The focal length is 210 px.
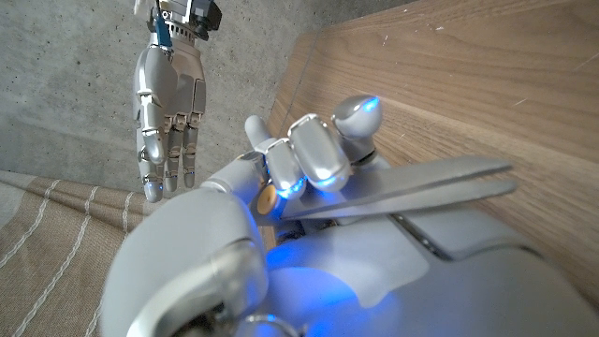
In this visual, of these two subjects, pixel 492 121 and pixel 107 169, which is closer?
pixel 492 121

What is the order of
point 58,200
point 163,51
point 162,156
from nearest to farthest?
point 162,156 < point 163,51 < point 58,200

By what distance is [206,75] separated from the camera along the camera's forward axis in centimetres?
72.0

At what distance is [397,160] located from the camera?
0.215m

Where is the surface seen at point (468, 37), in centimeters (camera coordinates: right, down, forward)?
(15.0, -10.8, 18.0)

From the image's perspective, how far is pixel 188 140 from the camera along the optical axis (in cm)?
33.1

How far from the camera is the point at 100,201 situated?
28.55 inches

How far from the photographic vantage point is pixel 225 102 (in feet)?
2.529

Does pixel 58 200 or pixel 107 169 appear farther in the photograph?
pixel 107 169

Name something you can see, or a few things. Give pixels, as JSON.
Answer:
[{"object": "closed blades", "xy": [412, 191]}]

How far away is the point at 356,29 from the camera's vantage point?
0.364 metres

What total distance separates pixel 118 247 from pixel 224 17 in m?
0.728

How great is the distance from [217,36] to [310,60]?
0.355 m

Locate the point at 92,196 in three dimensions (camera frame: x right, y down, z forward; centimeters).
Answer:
(-71.2, 7.3, 73.1)

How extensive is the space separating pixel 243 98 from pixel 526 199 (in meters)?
0.784

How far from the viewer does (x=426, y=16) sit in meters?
0.229

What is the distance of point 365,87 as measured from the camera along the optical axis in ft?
0.978

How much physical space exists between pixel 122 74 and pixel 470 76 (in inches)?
34.53
